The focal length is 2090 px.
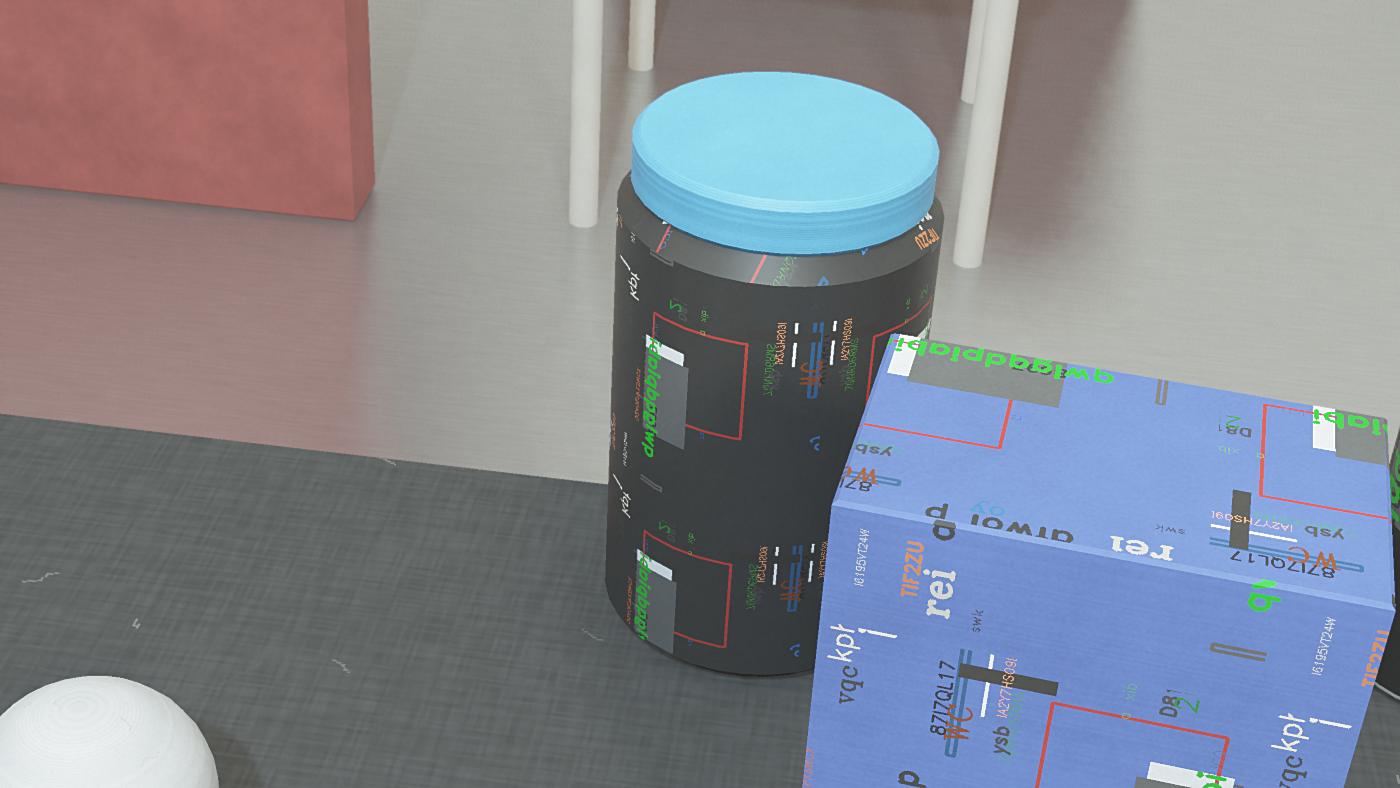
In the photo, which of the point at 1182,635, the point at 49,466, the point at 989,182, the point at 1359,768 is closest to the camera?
the point at 1182,635

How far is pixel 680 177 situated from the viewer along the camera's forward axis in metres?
0.496

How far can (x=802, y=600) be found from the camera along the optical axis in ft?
1.798

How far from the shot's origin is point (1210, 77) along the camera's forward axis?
244.1cm

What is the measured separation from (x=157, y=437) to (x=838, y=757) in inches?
13.07

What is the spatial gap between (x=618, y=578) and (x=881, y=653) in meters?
0.209

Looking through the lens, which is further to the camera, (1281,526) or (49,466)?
(49,466)

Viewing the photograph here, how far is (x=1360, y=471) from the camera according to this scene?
371 mm

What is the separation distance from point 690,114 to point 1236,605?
226 mm

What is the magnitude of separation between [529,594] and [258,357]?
128.7 centimetres

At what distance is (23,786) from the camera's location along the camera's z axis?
1.479 feet

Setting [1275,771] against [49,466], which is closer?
[1275,771]

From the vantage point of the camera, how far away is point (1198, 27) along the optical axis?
256.6 centimetres

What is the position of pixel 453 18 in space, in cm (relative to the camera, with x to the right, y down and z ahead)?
(-29.2, -44.5, 247.5)

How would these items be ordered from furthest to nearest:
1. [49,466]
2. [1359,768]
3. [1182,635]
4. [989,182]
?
[989,182], [49,466], [1359,768], [1182,635]

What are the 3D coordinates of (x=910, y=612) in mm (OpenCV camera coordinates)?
(37, 38, 363)

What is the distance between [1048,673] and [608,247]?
168.3cm

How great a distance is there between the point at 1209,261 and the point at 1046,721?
1.763 m

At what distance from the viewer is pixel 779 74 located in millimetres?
547

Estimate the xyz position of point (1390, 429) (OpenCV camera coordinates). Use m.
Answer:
(0.603, 0.031, 1.825)

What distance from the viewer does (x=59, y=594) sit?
583 millimetres

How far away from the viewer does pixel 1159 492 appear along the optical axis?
0.362 meters
